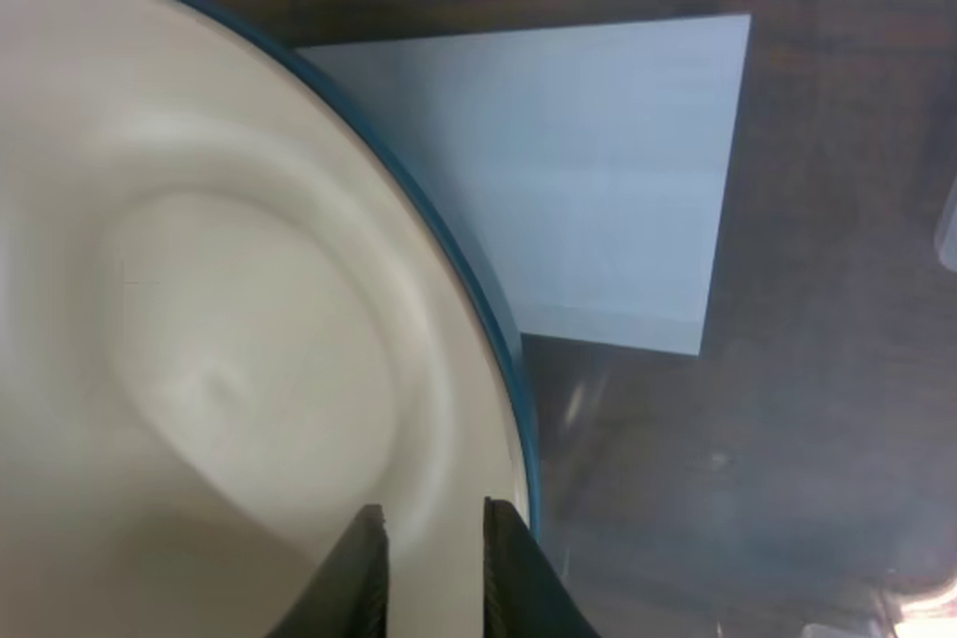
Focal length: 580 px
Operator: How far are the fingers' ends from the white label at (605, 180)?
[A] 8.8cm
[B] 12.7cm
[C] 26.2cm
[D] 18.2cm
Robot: [A] 8.8cm
